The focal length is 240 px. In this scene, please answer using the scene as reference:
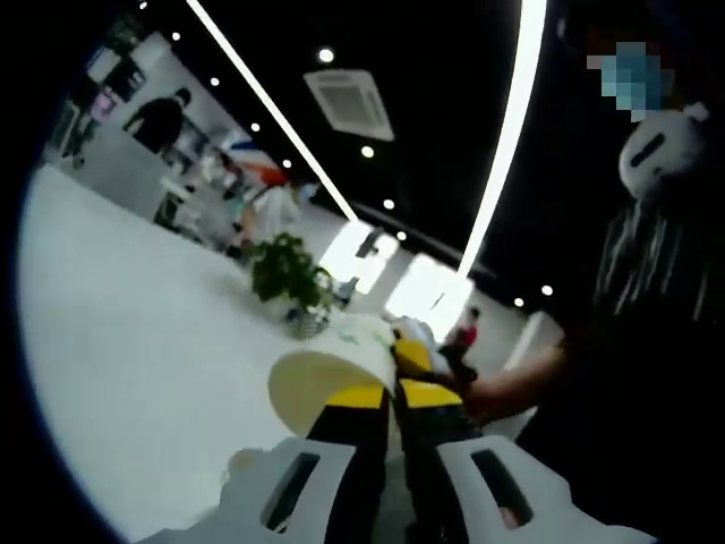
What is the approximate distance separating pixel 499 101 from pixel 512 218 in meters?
1.81

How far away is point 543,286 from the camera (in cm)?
403.5

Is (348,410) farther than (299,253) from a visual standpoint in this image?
No

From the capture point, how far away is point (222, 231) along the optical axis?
2.14m

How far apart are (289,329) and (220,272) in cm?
41.8

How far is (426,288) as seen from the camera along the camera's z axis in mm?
5254

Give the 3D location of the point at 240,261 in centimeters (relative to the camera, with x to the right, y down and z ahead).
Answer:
(-93.1, -11.4, 131.5)

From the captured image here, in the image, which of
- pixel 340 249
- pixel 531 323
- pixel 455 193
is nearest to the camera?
pixel 455 193

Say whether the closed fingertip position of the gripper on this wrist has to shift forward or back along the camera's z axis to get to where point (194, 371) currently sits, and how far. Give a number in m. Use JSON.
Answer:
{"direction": "forward", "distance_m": 0.172}

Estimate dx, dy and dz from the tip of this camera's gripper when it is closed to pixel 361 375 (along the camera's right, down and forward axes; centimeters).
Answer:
(-1.0, -0.6, -2.0)

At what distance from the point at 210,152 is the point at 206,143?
21.8 cm

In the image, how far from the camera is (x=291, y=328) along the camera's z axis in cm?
85.0

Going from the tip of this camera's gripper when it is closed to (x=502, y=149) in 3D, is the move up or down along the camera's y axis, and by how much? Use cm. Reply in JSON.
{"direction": "up", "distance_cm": 118.5}

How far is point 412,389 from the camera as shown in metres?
0.10

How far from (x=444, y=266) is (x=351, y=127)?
3.76m

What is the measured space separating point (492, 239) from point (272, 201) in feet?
11.51

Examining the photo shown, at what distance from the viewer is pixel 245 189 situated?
3894 millimetres

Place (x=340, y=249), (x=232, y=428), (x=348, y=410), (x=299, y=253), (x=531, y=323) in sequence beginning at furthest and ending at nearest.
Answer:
1. (x=340, y=249)
2. (x=531, y=323)
3. (x=299, y=253)
4. (x=232, y=428)
5. (x=348, y=410)

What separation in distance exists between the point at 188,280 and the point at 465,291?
204.66 inches

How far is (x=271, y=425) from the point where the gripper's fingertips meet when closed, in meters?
0.34

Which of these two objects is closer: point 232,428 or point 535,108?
point 232,428

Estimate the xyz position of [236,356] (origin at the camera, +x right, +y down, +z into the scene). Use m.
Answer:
(-0.343, 0.173, 0.445)

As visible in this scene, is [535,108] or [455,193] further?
[455,193]

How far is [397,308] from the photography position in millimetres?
5142

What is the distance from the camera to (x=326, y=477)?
1.75 inches

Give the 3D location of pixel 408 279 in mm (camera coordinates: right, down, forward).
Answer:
(437, 2, 5313)

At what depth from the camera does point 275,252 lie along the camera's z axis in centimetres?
76.3
